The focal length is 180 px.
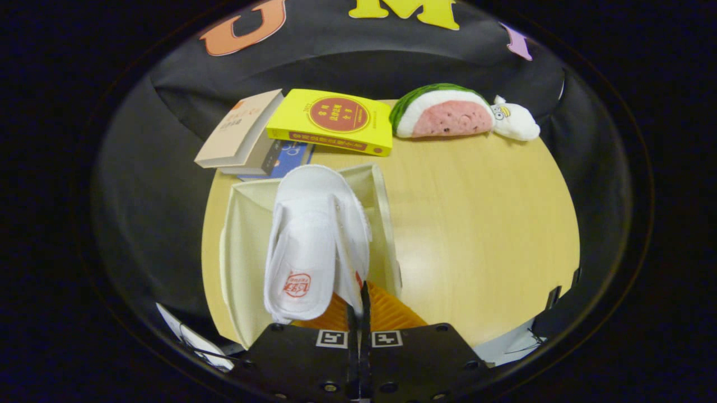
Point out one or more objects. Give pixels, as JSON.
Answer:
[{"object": "slipper", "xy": [313, 240]}]

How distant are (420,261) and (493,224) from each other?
186 mm

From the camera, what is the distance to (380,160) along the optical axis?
38.4 cm

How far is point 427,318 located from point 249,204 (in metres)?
0.365

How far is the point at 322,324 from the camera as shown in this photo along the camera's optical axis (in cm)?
7.6

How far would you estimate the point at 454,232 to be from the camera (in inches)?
12.15

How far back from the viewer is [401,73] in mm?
426

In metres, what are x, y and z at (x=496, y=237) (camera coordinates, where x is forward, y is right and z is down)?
(0.294, 0.276, 0.078)

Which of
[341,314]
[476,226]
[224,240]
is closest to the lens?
[341,314]

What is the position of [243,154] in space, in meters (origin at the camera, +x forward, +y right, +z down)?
(0.288, -0.241, -0.117)

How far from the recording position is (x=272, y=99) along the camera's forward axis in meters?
0.341

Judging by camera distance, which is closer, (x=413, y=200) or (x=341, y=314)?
(x=341, y=314)

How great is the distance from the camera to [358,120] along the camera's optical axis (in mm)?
352

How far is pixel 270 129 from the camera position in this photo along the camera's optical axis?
296mm

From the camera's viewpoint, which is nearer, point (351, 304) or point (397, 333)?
point (397, 333)

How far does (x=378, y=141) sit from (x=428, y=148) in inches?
5.27

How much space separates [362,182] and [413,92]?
0.318 meters

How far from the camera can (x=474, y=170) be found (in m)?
0.364
